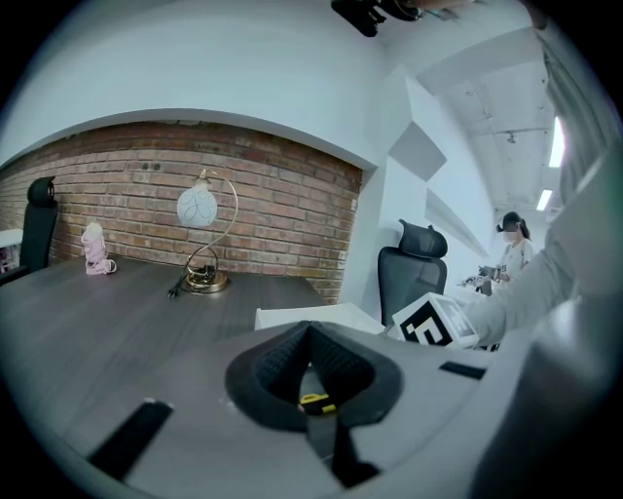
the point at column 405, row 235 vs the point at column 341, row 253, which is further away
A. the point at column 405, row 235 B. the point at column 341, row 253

B

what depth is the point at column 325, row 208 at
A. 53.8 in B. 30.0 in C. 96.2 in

B

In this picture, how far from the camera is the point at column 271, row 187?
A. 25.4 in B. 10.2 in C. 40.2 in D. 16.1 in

A

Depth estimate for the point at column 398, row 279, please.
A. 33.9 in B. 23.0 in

B

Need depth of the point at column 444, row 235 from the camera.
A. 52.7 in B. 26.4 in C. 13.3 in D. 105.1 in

A

